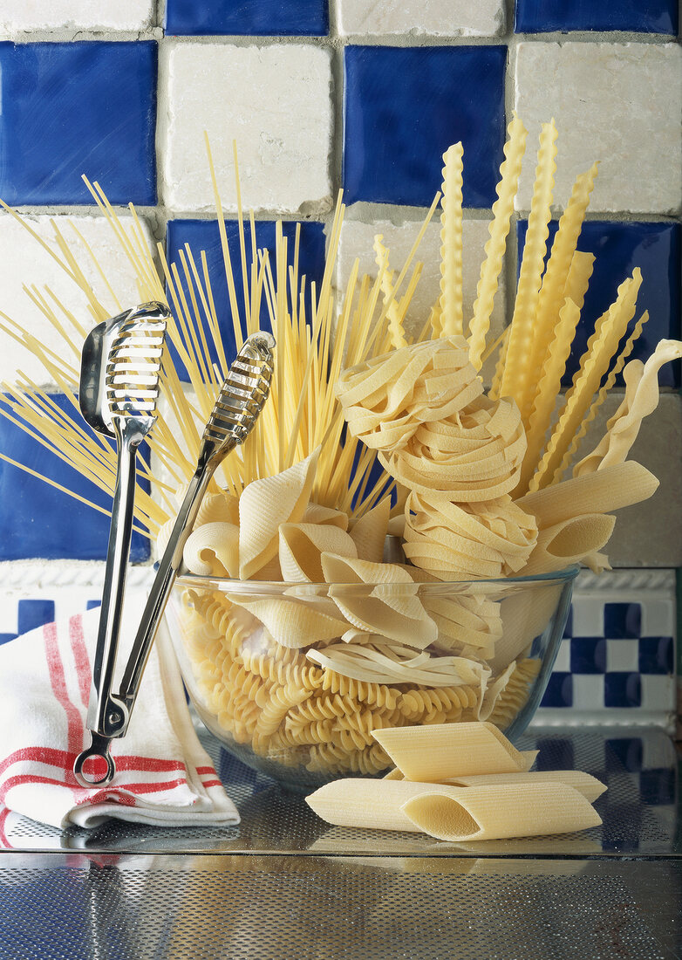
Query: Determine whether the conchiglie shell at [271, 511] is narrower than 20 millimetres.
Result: No.
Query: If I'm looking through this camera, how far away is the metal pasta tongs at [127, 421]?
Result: 704 millimetres.
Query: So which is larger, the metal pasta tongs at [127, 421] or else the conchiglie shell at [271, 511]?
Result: The metal pasta tongs.
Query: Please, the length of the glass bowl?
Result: 199 millimetres.
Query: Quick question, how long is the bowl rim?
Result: 209 millimetres.
